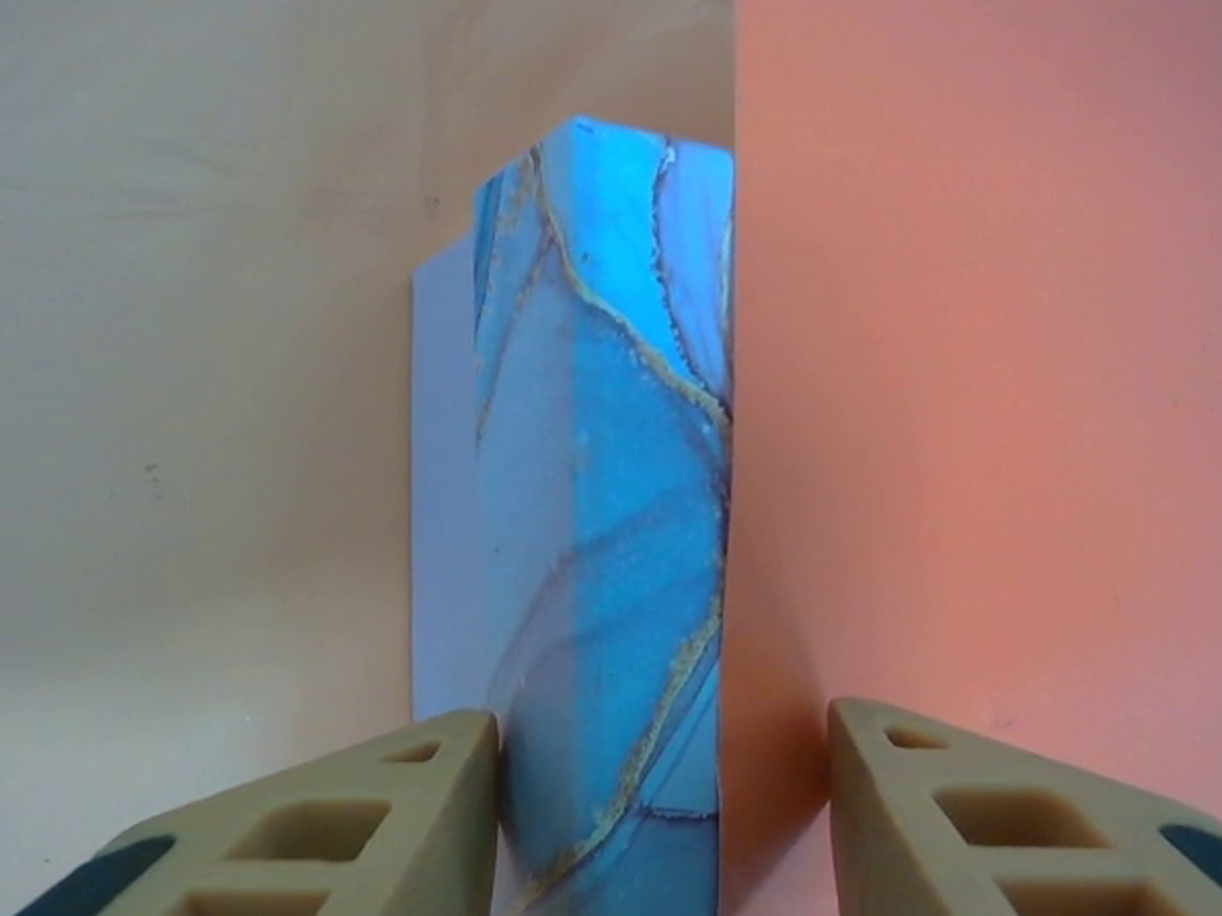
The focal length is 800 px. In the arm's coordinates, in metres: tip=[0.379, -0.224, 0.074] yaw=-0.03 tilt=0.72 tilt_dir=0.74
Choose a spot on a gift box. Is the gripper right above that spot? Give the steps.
Gift box: pixel (596, 557)
Spot straight below the gripper: (655, 740)
Offset right in the picture ≈ -0.015 m
Offset up in the picture ≈ 0.024 m
Picture right, in the arm's axes = (cos(yaw), sin(yaw)) = (cos(-0.03), sin(-0.03)) = (1.000, -0.030)
Picture up, in the arm's axes = (-sin(yaw), cos(yaw)) = (0.030, 1.000)
Move = offset right × picture right + offset up × picture up = -0.015 × (1.000, -0.030) + 0.024 × (0.030, 1.000) = (-0.014, 0.024) m
New position = tip + move = (0.379, -0.224) + (-0.014, 0.024) = (0.365, -0.200) m
Length of the move = √((-0.014)² + 0.024²) = 0.028 m
Lined up (within 0.02 m)? 0.028 ≥ 0.02, so no
